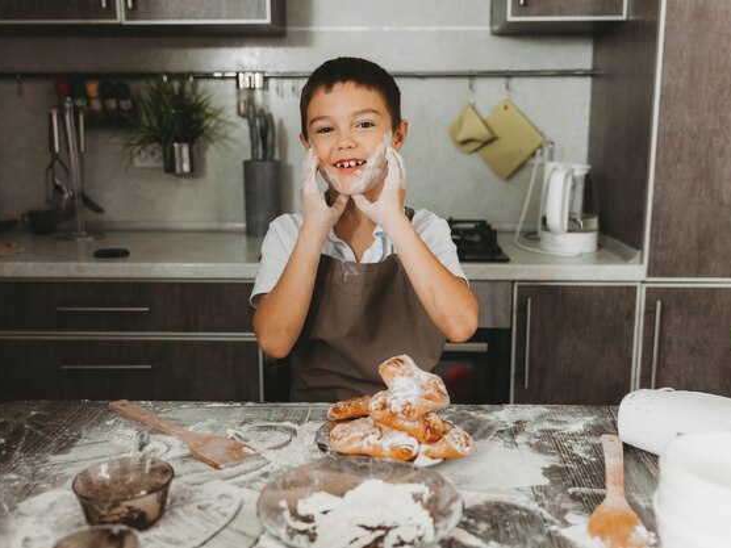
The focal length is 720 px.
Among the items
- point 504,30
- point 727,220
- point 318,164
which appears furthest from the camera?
point 504,30

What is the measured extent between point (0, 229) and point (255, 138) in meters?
0.98

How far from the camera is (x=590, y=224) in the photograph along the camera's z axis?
230cm

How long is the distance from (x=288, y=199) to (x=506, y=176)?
2.69ft

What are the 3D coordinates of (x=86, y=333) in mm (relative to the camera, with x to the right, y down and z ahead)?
(-842, 178, 2165)

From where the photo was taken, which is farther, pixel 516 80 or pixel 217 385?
pixel 516 80

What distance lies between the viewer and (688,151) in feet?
6.72

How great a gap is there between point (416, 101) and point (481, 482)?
197cm

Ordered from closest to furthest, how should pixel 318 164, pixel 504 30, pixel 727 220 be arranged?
pixel 318 164, pixel 727 220, pixel 504 30

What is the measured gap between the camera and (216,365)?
2.18 m

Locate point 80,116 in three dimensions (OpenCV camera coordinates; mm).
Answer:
(-991, -549, 2502)

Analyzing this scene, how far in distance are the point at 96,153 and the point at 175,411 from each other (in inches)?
73.2

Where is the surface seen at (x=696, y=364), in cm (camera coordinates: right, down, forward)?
(99, 27, 215)

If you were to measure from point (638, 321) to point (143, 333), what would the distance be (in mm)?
1475

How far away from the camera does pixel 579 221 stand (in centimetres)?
230

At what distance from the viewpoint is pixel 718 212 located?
6.81 feet

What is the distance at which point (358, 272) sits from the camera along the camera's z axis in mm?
1469

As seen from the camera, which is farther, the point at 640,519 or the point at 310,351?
the point at 310,351

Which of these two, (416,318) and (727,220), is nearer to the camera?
(416,318)

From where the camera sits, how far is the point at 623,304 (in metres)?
2.13

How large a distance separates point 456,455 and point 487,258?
4.34ft

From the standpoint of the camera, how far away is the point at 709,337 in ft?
7.01

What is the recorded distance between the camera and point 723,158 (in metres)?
2.04
